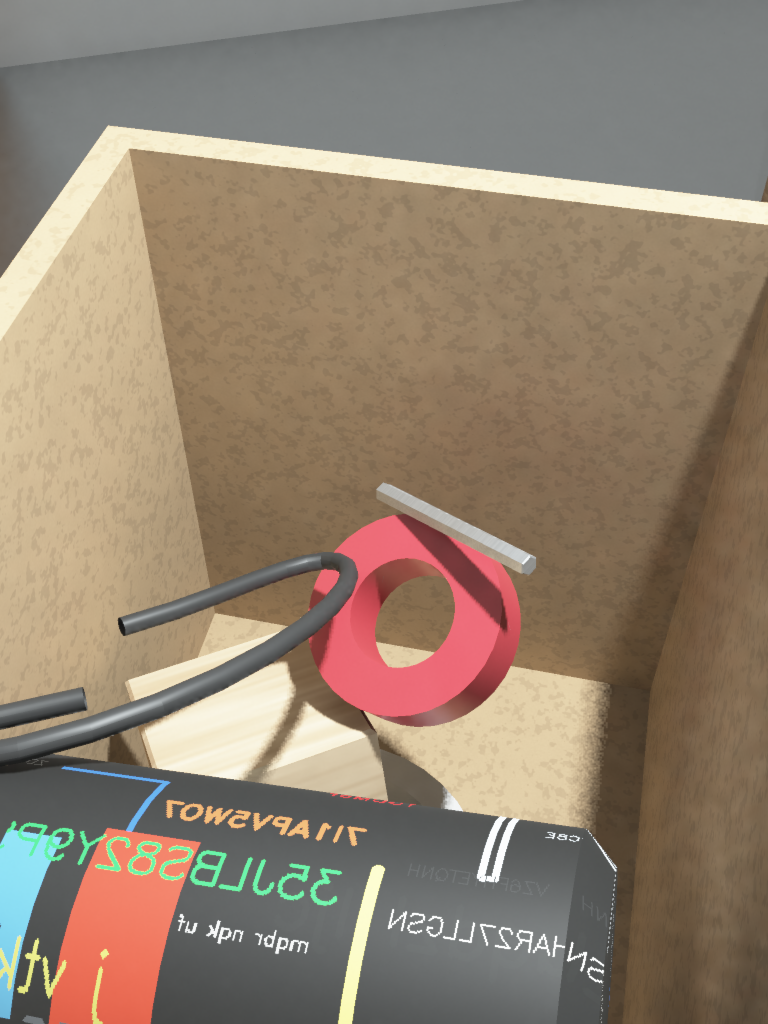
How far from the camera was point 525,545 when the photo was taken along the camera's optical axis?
42.0cm

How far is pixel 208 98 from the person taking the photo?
96.73 inches

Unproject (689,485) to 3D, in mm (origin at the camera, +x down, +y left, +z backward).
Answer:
(-9, -98, -381)

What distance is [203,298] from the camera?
1.204 ft

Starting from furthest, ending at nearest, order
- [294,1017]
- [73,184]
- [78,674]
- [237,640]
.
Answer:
[237,640], [78,674], [73,184], [294,1017]

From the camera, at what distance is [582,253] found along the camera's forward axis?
0.325 m

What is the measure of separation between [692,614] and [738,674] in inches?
4.08

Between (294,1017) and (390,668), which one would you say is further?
(390,668)

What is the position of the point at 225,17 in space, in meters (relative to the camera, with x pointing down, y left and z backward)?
(-1.082, 0.347, -2.593)

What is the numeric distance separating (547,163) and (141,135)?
206.9 cm

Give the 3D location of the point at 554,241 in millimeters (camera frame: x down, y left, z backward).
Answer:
(-74, -47, -324)

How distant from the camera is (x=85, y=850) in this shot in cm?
20.7

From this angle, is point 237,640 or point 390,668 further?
point 237,640

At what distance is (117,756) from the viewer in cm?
40.3

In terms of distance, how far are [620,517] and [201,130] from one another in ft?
7.105

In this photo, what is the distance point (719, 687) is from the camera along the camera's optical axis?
295 millimetres

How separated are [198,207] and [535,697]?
23.3 centimetres

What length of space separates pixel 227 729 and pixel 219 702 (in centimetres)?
1.4

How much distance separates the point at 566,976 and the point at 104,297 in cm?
22.6

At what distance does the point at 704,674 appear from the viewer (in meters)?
0.325

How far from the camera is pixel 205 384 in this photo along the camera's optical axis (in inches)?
15.55

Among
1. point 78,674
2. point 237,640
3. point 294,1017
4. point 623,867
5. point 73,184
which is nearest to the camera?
point 294,1017

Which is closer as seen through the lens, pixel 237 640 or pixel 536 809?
pixel 536 809
